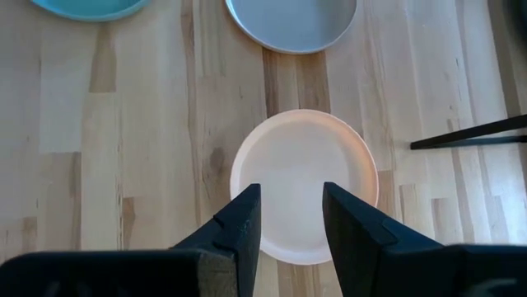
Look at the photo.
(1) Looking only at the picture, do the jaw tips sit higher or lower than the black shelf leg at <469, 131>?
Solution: The jaw tips are lower in the picture.
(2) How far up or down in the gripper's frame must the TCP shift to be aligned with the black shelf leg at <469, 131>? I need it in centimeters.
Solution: Move 2.5 centimeters down.
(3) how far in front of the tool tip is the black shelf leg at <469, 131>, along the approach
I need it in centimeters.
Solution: About 17.2 centimeters.
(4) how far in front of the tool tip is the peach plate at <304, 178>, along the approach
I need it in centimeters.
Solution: About 21.4 centimeters.
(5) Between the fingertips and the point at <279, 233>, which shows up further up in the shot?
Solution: The fingertips are further up in the shot.
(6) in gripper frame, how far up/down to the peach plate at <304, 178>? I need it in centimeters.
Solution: Go 10.1 centimeters down.
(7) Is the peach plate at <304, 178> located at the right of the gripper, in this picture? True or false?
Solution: True
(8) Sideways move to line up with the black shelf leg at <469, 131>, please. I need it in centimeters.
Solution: About 20.1 centimeters right, I think.
